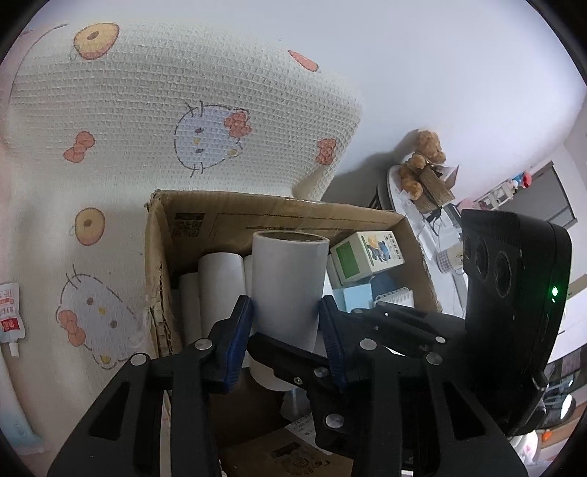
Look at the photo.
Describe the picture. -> A black robotic gripper holds a white cylinder over an open brown box of white items, which sits beside pale fabric printed with cat faces, bows and cookies.
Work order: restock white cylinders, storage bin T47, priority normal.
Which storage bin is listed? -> The storage bin listed is T47.
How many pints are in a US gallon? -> Eight pints
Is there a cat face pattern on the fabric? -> Yes, the pale fabric has cat faces with bows printed on it.
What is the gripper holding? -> A white cylinder
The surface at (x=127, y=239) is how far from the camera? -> Close to 25.4 centimeters.
